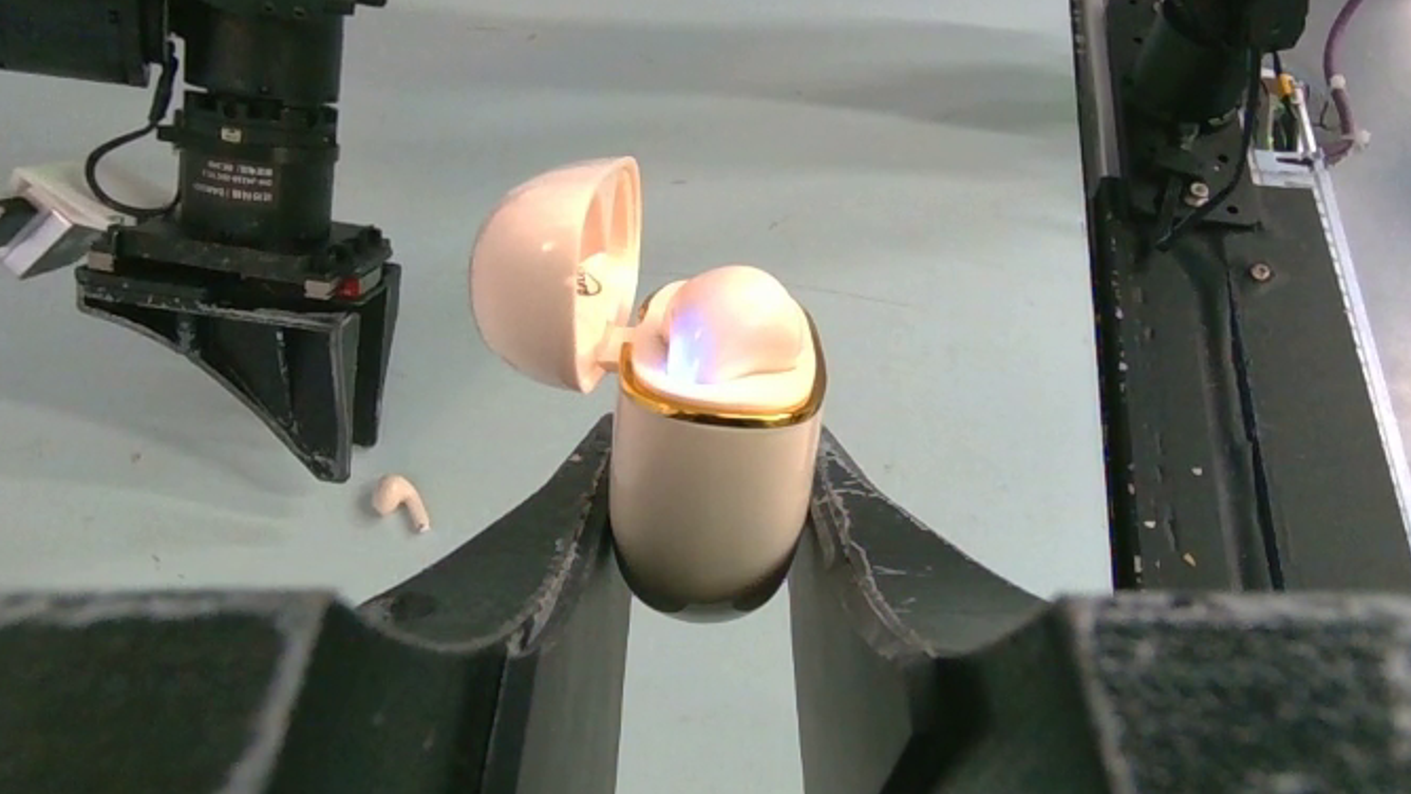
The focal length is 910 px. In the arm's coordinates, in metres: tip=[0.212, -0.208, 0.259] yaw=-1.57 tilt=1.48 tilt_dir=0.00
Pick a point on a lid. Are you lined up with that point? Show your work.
Lid: pixel (554, 252)
Going straight down, the gripper lands at: (743, 742)
Error right in the image ≈ -0.014 m
Error up in the image ≈ -0.013 m (measured parallel to the ground, though from here the point appears above the landing spot)
Image right, in the arm's axes = (cos(yaw), sin(yaw)) = (cos(-1.57), sin(-1.57)) = (0.001, -1.000)
Image up, in the arm's axes = (-sin(yaw), cos(yaw)) = (1.000, 0.001)
Move = error right × image right + error up × image up = -0.014 × (0.001, -1.000) + (-0.013) × (1.000, 0.001) = (-0.013, 0.014) m
Target = tip + move = (0.212, -0.208) + (-0.013, 0.014) = (0.199, -0.194) m
Length of the move = √((-0.013)² + 0.014²) = 0.019 m
Lined up (within 0.02 m)? 0.019 < 0.02, so yes
